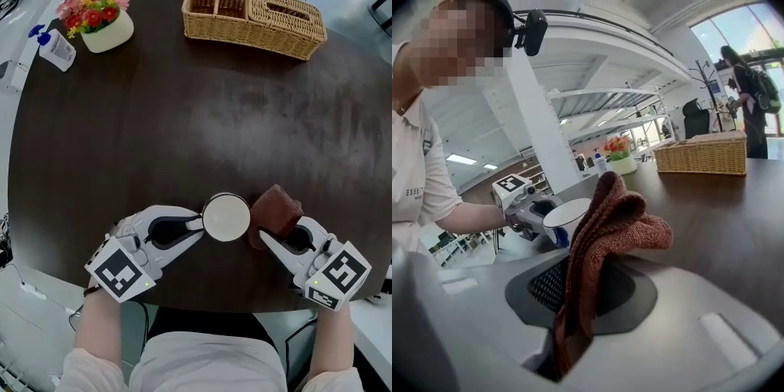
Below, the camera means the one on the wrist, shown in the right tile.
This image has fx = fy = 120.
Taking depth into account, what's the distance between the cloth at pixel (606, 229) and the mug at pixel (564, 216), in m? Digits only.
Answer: 0.091
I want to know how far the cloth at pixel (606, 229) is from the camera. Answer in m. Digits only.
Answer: 0.082
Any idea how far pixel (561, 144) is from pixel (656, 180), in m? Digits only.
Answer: 0.795
